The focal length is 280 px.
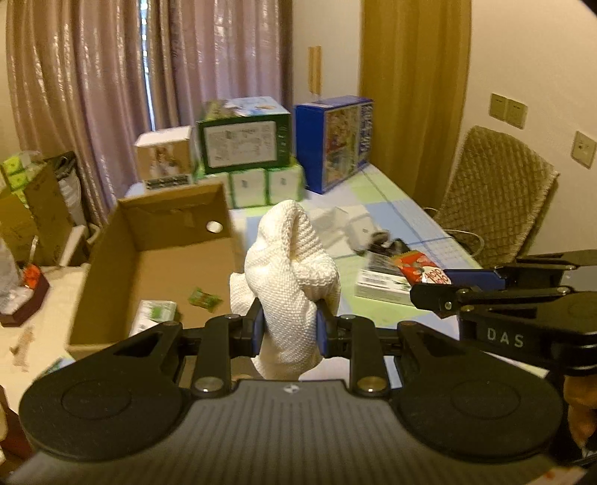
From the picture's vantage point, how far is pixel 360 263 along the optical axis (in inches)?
20.35

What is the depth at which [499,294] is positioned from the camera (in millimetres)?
111

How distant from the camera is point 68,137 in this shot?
1.21 metres

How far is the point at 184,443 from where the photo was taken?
0.04m

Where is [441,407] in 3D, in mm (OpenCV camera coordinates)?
(33, 38, 46)

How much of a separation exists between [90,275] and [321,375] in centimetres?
33.7

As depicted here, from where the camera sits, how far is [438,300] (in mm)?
156

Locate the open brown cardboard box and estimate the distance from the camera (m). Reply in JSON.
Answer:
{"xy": [149, 257], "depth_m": 0.518}

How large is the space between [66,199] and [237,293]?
159.3 cm

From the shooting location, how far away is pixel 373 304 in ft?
1.42

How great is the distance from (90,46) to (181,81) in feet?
2.12

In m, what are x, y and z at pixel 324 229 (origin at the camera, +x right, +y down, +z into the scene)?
(0.067, -0.015, 0.560)

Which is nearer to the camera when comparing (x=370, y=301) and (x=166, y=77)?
(x=370, y=301)

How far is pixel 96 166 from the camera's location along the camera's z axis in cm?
137.4

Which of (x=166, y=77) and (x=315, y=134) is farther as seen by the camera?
(x=166, y=77)

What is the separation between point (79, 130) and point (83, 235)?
61.9 centimetres

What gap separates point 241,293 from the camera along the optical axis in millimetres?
143

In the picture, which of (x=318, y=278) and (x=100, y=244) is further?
(x=100, y=244)
